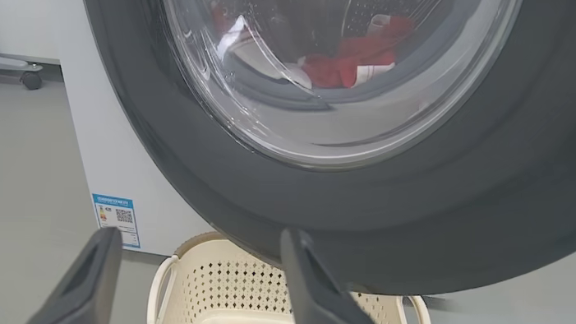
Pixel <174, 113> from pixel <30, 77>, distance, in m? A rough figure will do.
They're about 0.96 m apart.
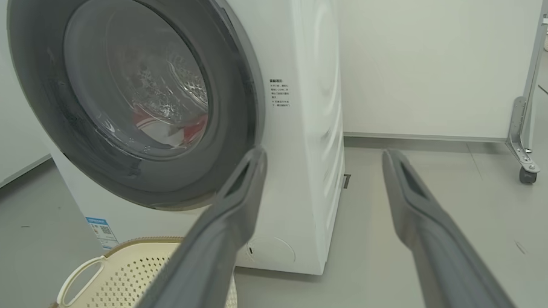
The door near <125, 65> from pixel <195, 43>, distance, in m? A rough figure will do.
They're about 0.23 m apart.
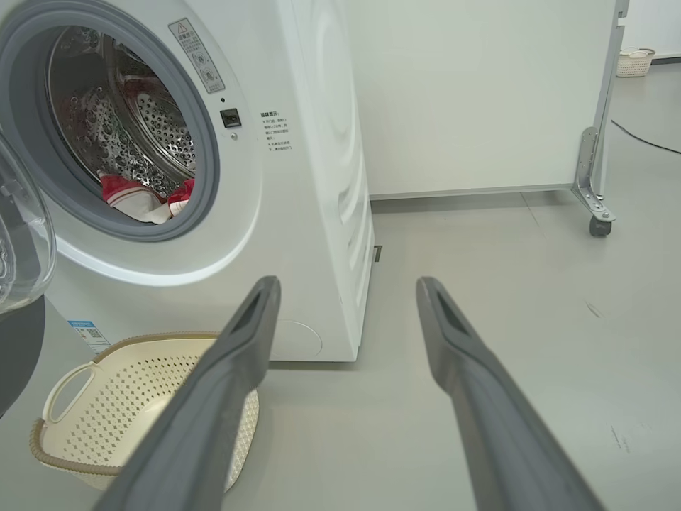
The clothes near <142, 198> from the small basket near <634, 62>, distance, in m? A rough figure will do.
They're about 2.91 m apart.
